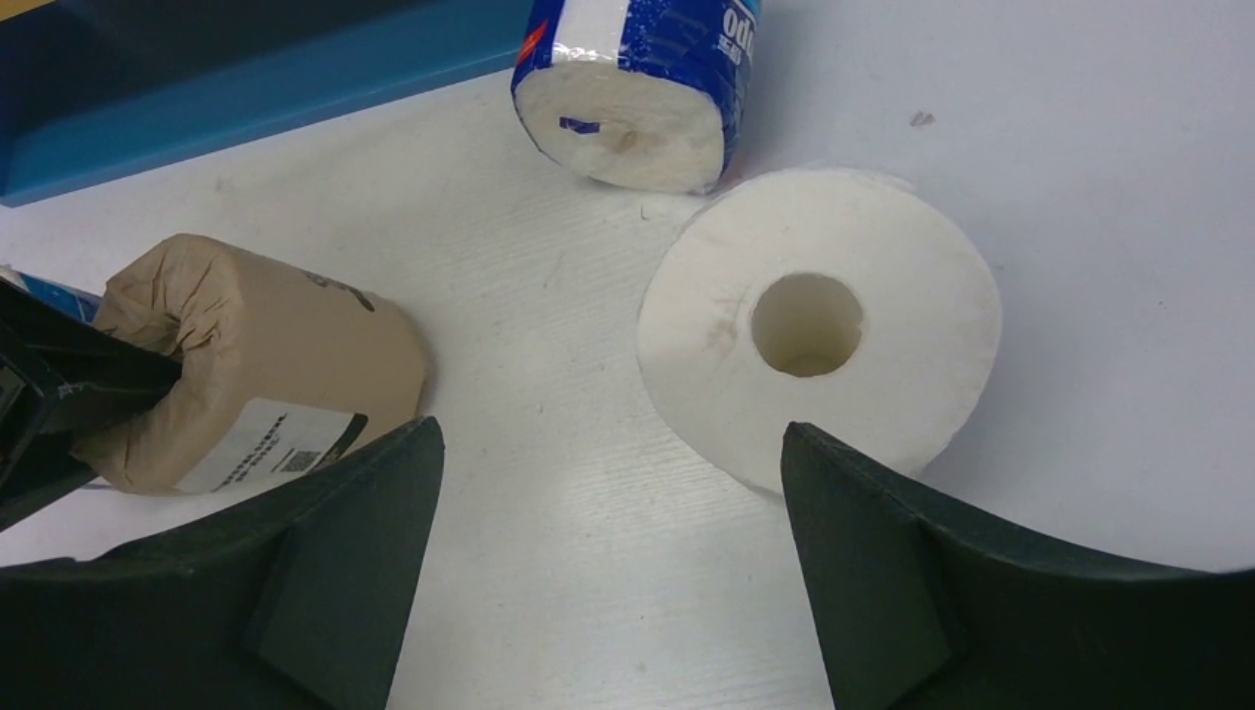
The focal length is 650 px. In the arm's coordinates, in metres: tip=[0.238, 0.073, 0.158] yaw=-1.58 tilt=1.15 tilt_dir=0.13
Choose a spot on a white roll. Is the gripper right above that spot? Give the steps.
White roll: pixel (822, 326)
Where the gripper would land: (716, 479)
Error right in the image ≈ 0.052 m
Error up in the image ≈ 0.051 m
Image right, in the arm's axes = (cos(yaw), sin(yaw)) = (cos(-1.58), sin(-1.58)) = (-0.009, -1.000)
Image up, in the arm's axes = (-sin(yaw), cos(yaw)) = (1.000, -0.009)
Move = error right × image right + error up × image up = 0.052 × (-0.009, -1.000) + 0.051 × (1.000, -0.009) = (0.051, -0.052) m
Target = tip + move = (0.238, 0.073) + (0.051, -0.052) = (0.289, 0.021) m
Length of the move = √(0.051² + (-0.052)²) = 0.073 m
Lined up (within 0.02 m)? 0.073 ≥ 0.02, so no
